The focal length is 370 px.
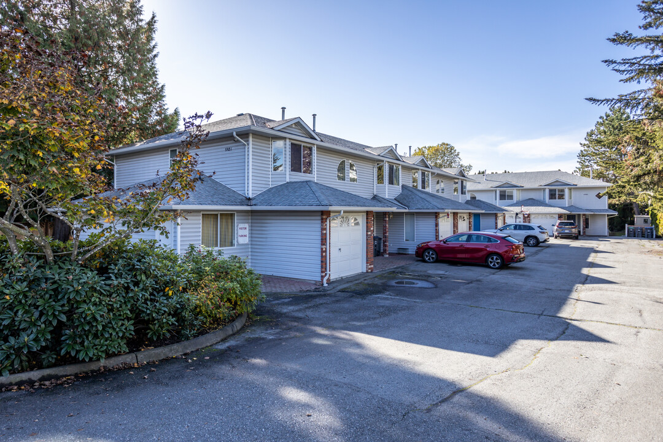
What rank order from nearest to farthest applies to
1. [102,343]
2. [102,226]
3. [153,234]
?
[102,343] < [102,226] < [153,234]

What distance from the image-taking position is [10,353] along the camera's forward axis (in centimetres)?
474

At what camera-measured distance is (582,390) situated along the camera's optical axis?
186 inches

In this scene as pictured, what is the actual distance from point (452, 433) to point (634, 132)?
23.4m

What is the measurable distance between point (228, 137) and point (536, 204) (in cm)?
3555

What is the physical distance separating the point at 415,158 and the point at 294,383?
21864mm

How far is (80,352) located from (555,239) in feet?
118

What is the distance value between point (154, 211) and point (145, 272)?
1.01 metres

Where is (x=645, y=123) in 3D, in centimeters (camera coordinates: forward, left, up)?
(1775, -1506, 470)

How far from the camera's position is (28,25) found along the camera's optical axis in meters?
12.9

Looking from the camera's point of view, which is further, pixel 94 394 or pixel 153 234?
pixel 153 234

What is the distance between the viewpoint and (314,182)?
15.0 metres

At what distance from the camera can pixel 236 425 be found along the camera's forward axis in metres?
3.83

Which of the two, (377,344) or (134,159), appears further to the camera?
(134,159)

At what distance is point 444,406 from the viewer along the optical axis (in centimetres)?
431

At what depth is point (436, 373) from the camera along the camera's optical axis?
5.26m

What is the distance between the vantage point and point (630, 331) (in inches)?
289

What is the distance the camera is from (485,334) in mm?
7152

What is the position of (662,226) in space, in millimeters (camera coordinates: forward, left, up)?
(29094, -25982, -410)

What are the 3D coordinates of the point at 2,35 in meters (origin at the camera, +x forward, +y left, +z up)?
(5.18, 4.61, 2.59)

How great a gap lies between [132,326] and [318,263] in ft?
24.0

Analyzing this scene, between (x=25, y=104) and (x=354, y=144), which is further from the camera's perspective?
(x=354, y=144)

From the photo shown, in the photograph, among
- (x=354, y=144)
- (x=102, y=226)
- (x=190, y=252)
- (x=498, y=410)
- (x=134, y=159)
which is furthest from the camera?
(x=354, y=144)
